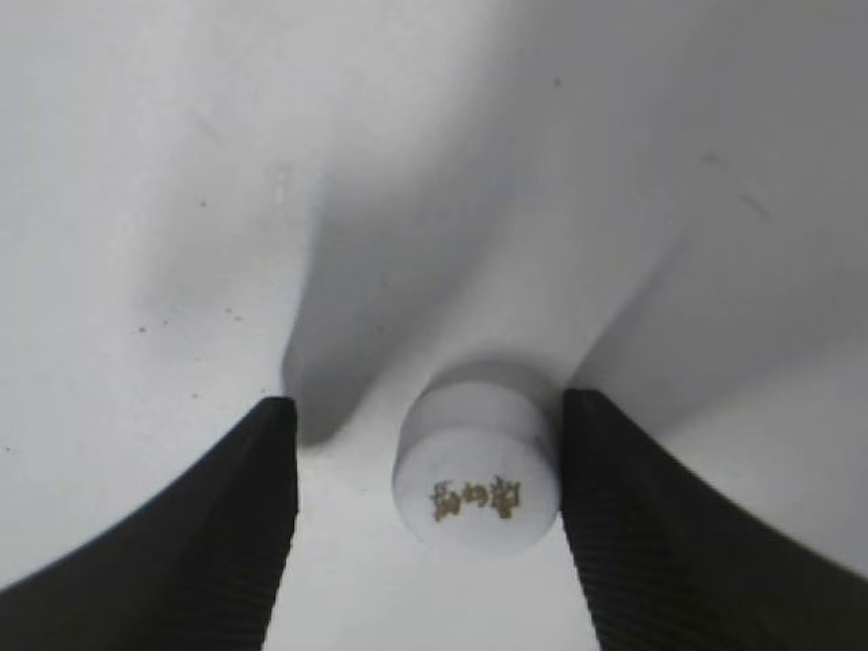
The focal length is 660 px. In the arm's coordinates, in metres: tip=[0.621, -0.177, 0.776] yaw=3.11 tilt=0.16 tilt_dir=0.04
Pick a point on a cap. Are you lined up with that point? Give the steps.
Cap: at (478, 475)
Going straight down, the gripper lands at: (430, 440)
Error right in the image ≈ 0.009 m
Error up in the image ≈ 0.003 m
Image right, in the arm's axes = (cos(yaw), sin(yaw)) = (cos(3.11), sin(3.11)) = (-1.000, 0.032)
Image up, in the arm's axes = (-sin(yaw), cos(yaw)) = (-0.032, -1.000)
Move = error right * image right + error up * image up = 0.009 * (-1.000, 0.032) + 0.003 * (-0.032, -1.000) = (-0.009, -0.003) m
Target = tip + move = (0.621, -0.177) + (-0.009, -0.003) = (0.612, -0.180) m
Distance to move = sqrt((-0.009)^2 + (-0.003)^2) = 0.009 m
Lined up (within 0.02 m)? 0.009 < 0.02, so yes
